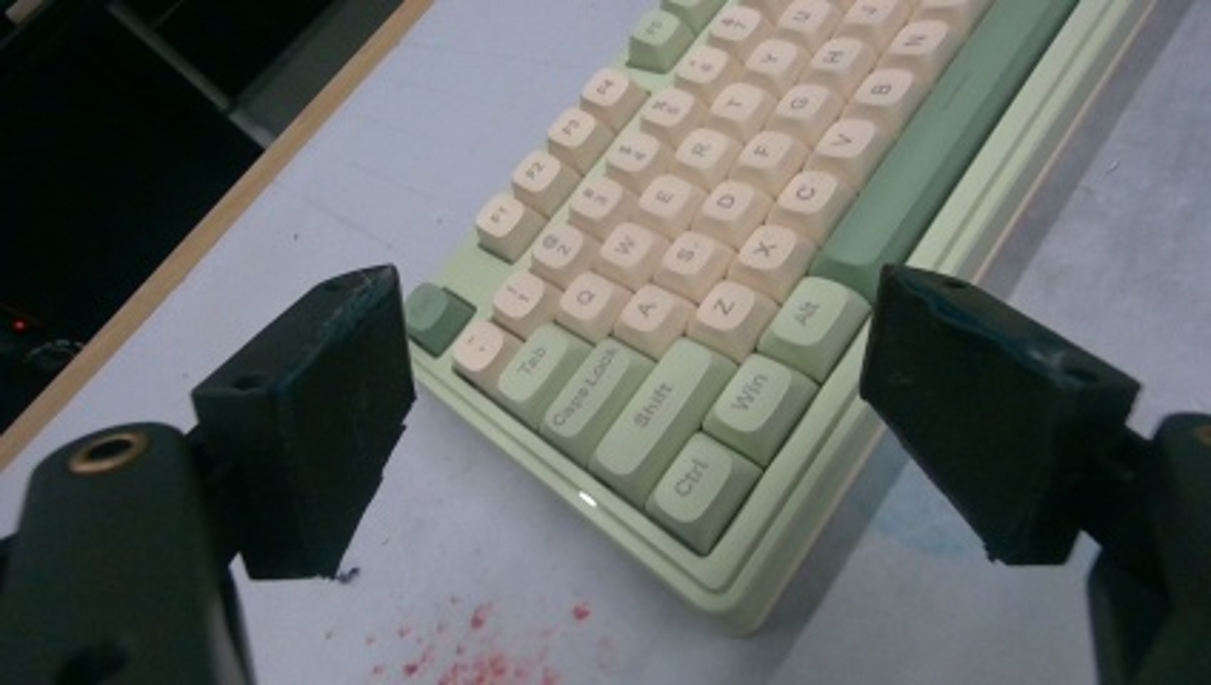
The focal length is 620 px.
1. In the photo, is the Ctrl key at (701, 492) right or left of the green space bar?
left
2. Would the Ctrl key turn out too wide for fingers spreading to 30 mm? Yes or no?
no
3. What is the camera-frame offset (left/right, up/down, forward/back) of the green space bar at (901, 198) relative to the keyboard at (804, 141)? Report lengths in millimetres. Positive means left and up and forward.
[-16, -22, -24]
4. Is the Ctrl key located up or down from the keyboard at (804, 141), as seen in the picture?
down
